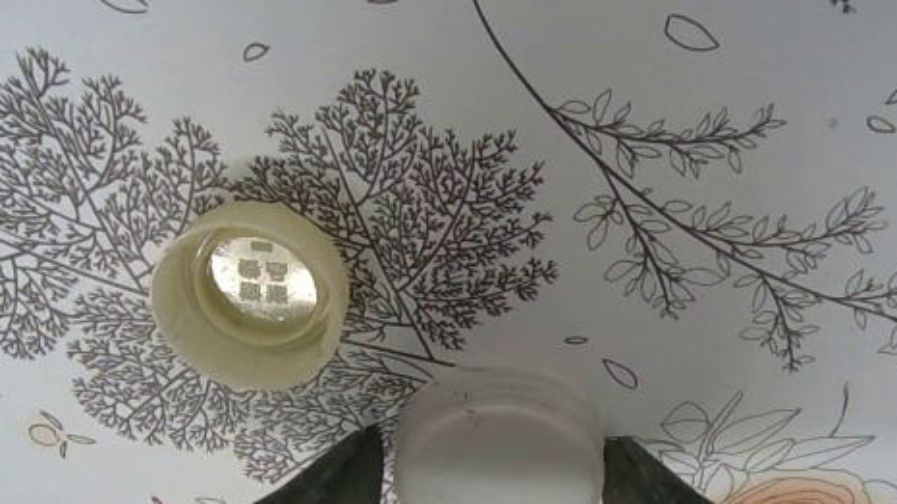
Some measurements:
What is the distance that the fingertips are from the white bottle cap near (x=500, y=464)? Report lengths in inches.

0.4 inches

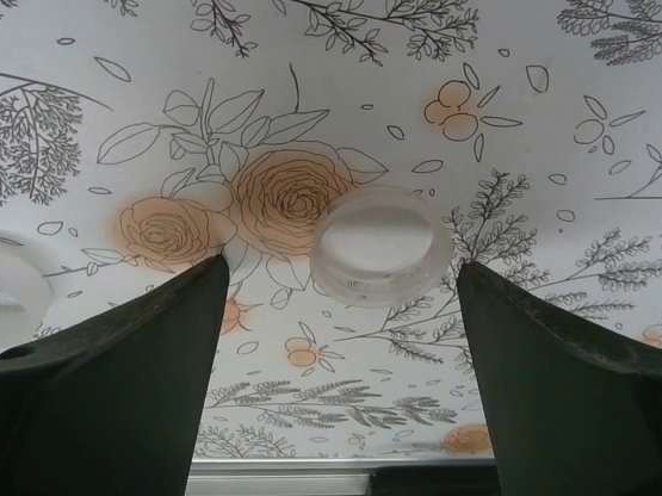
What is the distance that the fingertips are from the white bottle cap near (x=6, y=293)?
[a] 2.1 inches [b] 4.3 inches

b

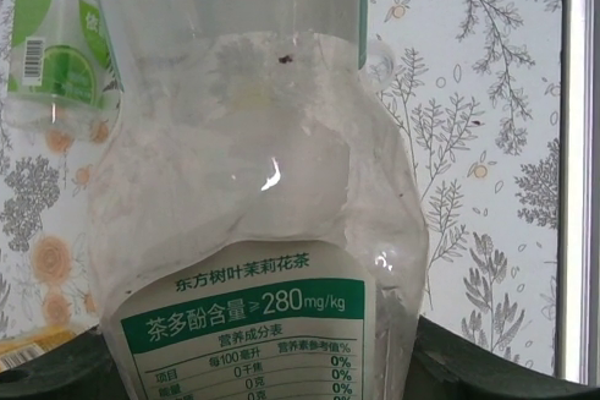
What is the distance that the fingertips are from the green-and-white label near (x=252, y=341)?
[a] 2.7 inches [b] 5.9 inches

a

